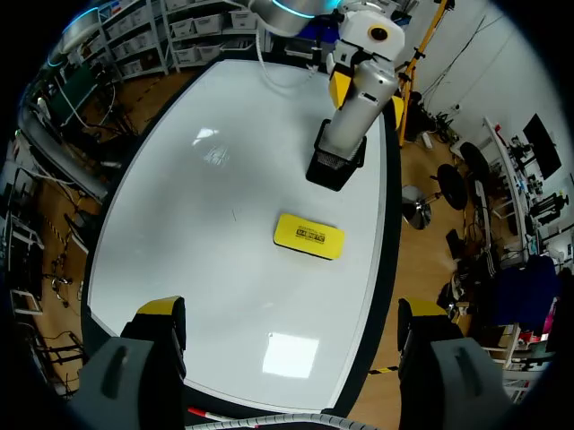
3 cm wide hole, the yellow eraser near <301, 235> pass or not no
Tell me the distance from the viewpoint to the yellow eraser near <301, 235>. (in centimeters) 29.2
how long is the thing, the yellow eraser near <301, 235>
(in centimeters) 10.7
